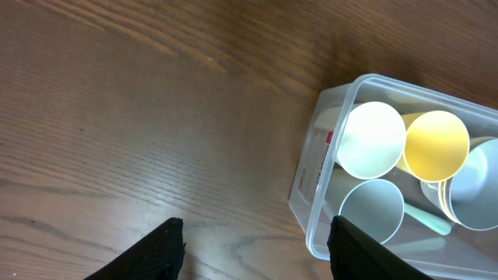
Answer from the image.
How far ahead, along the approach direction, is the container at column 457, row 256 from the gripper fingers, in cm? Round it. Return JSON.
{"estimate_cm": 17}

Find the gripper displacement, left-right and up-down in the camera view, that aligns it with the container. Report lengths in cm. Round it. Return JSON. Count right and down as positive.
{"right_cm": 29, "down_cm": 22}

